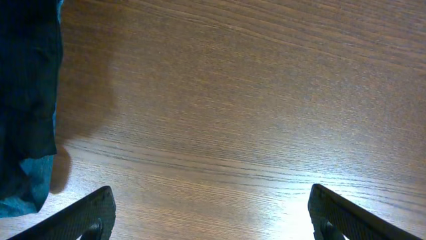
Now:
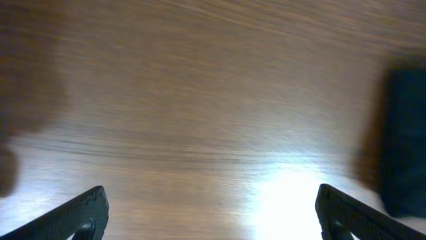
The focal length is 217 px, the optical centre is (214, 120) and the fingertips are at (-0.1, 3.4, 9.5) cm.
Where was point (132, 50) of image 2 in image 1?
[178, 66]
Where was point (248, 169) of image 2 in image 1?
[282, 188]
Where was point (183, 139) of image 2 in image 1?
[219, 152]
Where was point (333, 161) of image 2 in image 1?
[375, 187]
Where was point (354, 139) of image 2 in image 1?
[401, 164]
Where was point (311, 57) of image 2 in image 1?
[356, 77]
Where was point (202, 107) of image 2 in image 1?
[240, 122]
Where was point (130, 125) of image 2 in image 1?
[170, 136]
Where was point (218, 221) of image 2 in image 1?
[247, 238]
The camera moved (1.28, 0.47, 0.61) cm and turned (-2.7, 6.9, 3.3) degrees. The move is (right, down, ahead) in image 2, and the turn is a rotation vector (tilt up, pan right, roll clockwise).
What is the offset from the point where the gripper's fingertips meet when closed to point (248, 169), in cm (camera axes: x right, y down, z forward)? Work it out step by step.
Match in image 1: (282, 188)
Lens distortion: small
Without the rotation = (282, 188) rotated by (2.7, -6.9, -3.3) degrees = (257, 172)
Parallax in x = 257 - 248 = 9 px, too small to triangulate
Depth by eye ≈ 27.1 cm
Right of the camera = (x - centre x) * depth / focal length = (248 - 214) * 27.1 / 217 = 4.2 cm
Down from the camera = (y - centre y) * depth / focal length = (169 - 120) * 27.1 / 217 = 6.1 cm
Offset = (right, down, depth) - fingertips = (4.2, 6.1, 27.1) - (-0.1, 3.4, 9.5) = (4.3, 2.7, 17.6) cm
Between the fingers? no
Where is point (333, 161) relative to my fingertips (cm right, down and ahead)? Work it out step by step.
Match in image 1: (375, 187)
Lens distortion: small
Without the rotation = (375, 187) rotated by (2.7, -6.9, -3.3) degrees = (339, 164)
Parallax in x = 339 - 333 = 6 px, too small to triangulate
Depth by eye ≈ 28.7 cm
Right of the camera ≈ 15.9 cm
Down from the camera ≈ 5.5 cm
Offset = (right, down, depth) - fingertips = (15.9, 5.5, 28.7) - (-0.1, 3.4, 9.5) = (16.0, 2.1, 19.2) cm
Between the fingers? no
